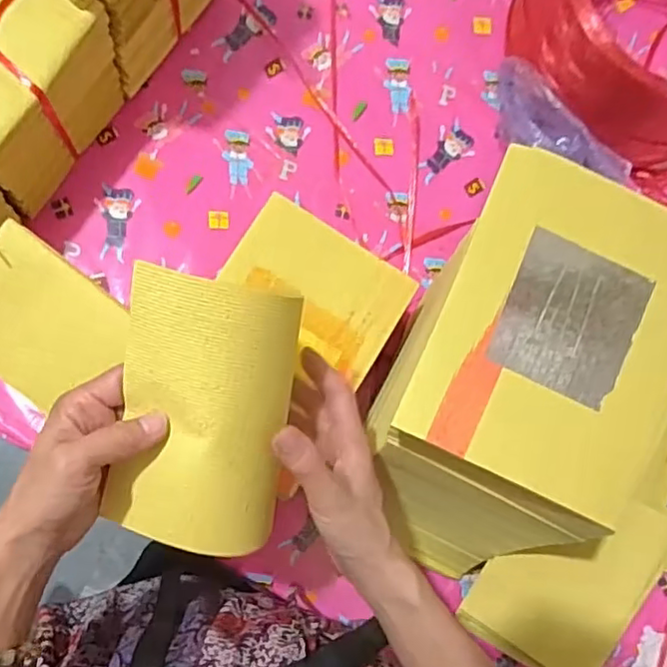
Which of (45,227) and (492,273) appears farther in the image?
(45,227)

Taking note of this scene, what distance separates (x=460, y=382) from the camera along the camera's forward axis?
41.8 centimetres

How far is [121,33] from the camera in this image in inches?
23.61

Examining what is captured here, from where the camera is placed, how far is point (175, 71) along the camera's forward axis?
0.702 meters

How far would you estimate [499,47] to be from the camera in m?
0.791

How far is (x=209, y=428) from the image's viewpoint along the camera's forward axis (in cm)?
33.8

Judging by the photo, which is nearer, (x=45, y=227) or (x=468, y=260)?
(x=468, y=260)

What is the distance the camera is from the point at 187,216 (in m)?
0.669

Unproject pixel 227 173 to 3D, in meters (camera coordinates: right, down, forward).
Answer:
(-0.118, -0.159, 0.690)

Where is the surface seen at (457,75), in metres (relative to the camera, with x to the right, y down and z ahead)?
(0.127, -0.271, 0.776)

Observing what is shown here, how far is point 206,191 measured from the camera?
679 millimetres

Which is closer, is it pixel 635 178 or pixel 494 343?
pixel 494 343

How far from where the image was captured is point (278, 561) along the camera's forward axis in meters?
0.602

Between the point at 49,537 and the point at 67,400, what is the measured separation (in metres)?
0.077

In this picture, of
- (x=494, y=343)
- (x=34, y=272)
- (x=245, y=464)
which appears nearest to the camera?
(x=245, y=464)

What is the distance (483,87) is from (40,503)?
664 mm

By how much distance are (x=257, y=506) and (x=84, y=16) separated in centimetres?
42.7

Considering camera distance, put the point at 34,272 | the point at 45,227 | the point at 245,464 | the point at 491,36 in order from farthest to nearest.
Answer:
the point at 491,36 → the point at 45,227 → the point at 34,272 → the point at 245,464

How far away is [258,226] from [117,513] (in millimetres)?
310

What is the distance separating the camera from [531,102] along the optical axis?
0.743 metres

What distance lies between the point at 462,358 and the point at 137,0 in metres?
0.434

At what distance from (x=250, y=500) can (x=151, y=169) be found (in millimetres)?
431

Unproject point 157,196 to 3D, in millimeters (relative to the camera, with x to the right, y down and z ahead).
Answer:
(-187, -134, 666)
